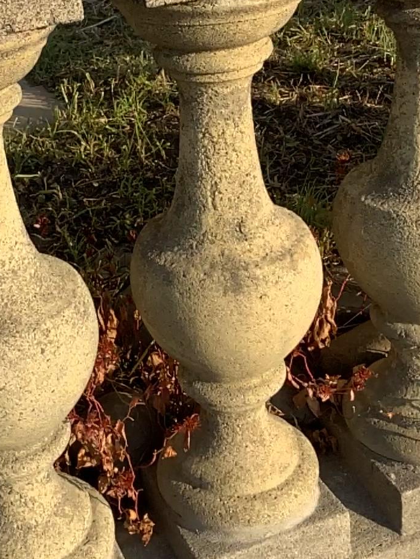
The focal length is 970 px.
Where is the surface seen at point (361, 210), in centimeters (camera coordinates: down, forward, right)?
(-8, 108, 17)

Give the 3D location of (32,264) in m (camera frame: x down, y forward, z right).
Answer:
(-0.01, 0.94, -0.17)

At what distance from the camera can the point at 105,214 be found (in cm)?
175

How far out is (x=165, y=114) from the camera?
2034mm

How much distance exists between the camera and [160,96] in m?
2.13

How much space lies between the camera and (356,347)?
131 centimetres

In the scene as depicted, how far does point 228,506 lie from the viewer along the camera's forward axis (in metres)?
1.13

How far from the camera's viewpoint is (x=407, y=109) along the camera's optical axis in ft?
3.46

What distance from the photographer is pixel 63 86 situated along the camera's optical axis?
2262 millimetres

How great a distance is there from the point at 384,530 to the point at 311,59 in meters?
1.26

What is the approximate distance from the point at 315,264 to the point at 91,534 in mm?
373

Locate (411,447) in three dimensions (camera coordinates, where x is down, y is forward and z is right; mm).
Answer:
(194, 1203, 235)

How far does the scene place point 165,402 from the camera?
4.11 ft

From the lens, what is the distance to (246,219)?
982 millimetres
